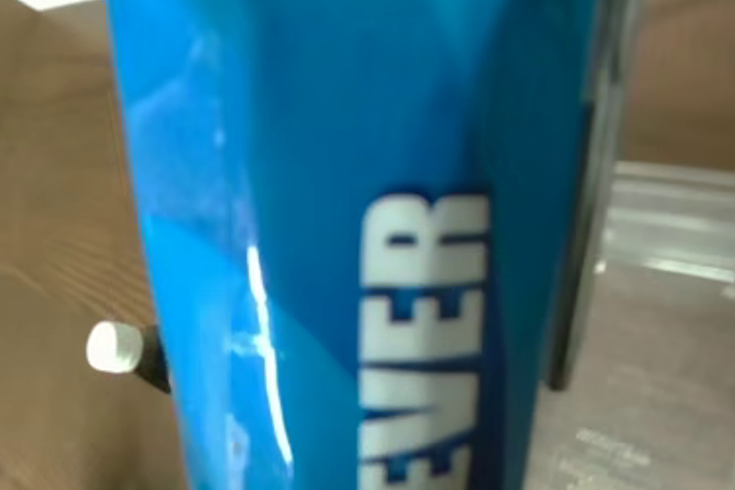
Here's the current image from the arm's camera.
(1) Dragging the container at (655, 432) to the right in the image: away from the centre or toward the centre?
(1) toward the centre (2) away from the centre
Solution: 2
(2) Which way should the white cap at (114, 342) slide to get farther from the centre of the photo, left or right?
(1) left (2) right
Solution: 1
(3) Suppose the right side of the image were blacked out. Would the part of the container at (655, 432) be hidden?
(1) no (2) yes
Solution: 2
